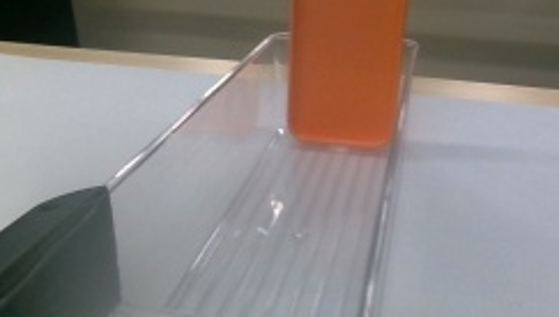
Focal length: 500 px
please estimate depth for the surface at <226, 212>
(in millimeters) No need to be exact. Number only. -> 287
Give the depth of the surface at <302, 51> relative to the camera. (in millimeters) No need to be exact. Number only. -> 342
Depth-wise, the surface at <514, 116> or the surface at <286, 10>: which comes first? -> surface at <514, 116>
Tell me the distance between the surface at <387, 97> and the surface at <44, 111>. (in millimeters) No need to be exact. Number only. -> 285
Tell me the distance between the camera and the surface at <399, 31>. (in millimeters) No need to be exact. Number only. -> 321
